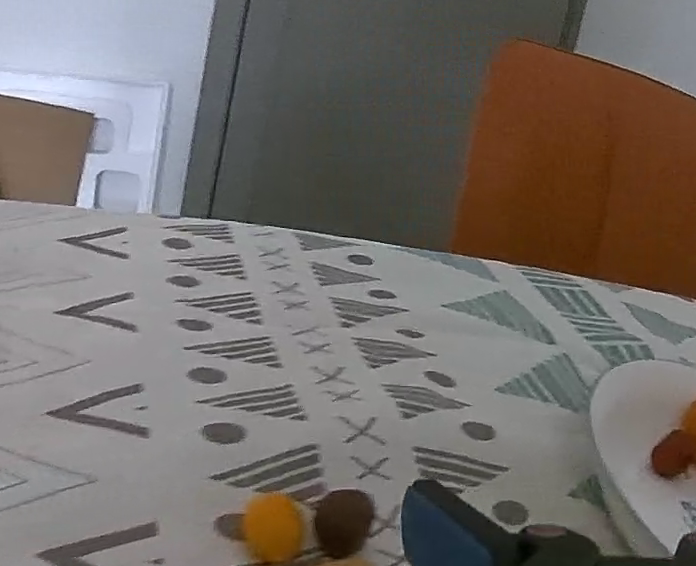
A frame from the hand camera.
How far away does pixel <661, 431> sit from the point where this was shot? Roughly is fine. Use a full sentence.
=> The distance from the camera to pixel <661, 431> is 0.4 m.
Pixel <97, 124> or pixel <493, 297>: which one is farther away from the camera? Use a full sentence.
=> Comparing pixel <493, 297> and pixel <97, 124>, the more distant object is pixel <97, 124>.
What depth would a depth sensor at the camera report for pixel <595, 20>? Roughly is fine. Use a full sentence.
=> Pixel <595, 20> sits 1.7 m from the camera.
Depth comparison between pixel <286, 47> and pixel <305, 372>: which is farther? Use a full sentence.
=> Measured from the camera, the farther of pixel <286, 47> and pixel <305, 372> is pixel <286, 47>.
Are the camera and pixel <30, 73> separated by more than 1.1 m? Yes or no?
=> Yes.
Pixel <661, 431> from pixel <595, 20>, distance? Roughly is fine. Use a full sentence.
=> Pixel <661, 431> and pixel <595, 20> are 1.6 m apart.
